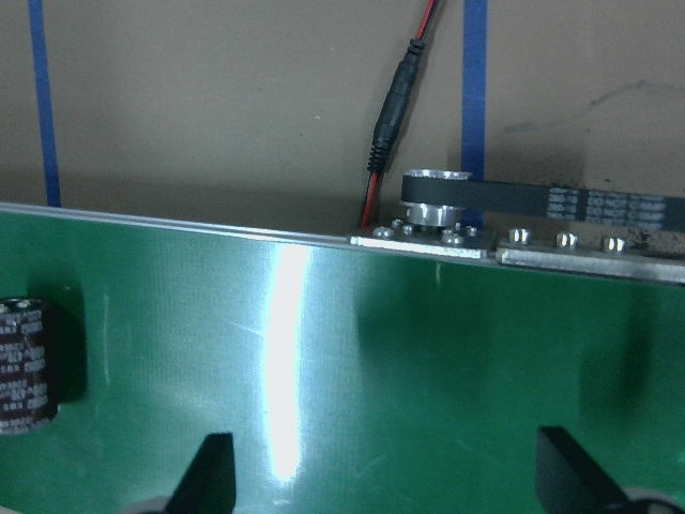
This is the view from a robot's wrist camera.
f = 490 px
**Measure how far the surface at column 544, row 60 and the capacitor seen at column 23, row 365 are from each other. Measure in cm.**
It comes to 25.5 cm.

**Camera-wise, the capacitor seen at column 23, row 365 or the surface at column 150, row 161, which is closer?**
The capacitor seen at column 23, row 365, I think.

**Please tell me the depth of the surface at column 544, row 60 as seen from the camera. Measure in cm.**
That's 21.1 cm.

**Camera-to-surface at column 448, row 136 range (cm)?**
Maybe 22.7 cm.

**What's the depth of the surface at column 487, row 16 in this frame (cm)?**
Roughly 21.5 cm from the viewpoint.

